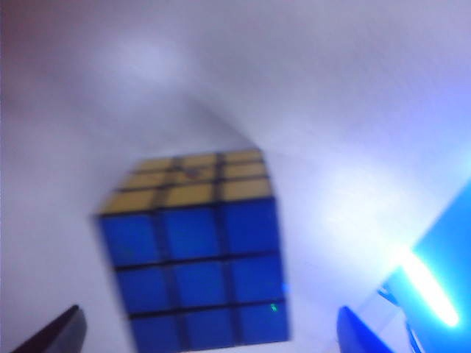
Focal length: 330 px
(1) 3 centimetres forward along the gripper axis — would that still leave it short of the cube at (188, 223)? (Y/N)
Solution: N
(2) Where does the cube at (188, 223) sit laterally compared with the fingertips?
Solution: left: 0.7 centimetres
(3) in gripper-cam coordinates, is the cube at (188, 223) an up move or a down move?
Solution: up
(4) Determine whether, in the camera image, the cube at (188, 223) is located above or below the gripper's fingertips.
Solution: above
